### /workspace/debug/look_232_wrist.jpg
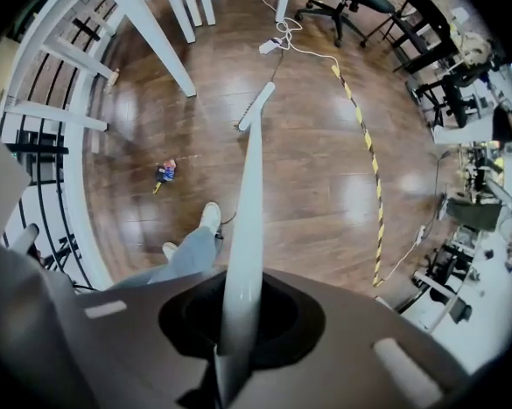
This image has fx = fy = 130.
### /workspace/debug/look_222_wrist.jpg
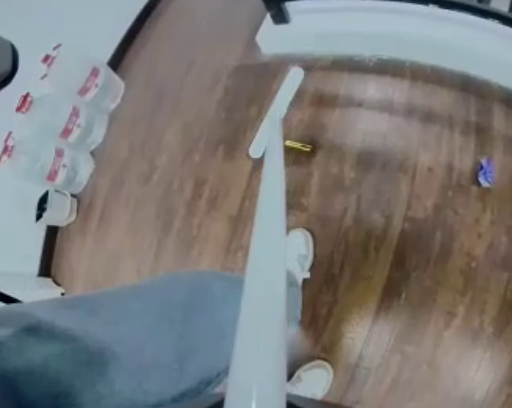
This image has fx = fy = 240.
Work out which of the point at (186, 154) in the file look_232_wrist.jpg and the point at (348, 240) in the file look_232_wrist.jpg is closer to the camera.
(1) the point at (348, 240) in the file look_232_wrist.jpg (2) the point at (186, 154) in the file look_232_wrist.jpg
(2)
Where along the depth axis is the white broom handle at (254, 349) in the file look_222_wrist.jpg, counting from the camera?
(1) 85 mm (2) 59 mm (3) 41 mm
(1)
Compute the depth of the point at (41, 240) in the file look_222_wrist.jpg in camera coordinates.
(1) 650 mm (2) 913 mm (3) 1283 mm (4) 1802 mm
(3)
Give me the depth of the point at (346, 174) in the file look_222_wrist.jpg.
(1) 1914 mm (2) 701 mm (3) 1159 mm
(2)
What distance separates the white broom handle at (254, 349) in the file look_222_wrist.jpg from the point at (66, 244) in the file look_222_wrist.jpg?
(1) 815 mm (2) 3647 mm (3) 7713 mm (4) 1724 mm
(4)
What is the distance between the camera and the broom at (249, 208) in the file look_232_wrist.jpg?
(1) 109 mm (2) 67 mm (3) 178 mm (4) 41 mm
(1)
